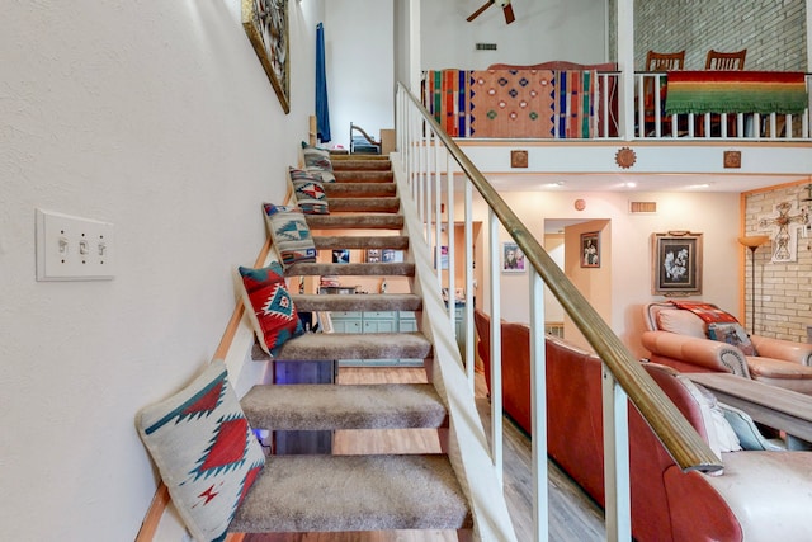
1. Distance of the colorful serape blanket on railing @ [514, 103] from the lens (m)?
4.68 m.
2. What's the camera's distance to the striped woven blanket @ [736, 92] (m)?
4.54 m.
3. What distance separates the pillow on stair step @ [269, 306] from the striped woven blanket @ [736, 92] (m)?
5.01 m.
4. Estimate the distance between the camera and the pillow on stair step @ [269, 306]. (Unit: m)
2.49 m.
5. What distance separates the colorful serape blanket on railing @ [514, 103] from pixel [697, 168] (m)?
1.97 m.
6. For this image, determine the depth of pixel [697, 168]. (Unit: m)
4.58 m.
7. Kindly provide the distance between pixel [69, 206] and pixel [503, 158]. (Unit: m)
3.88 m.
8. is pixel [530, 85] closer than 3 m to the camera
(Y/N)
N.
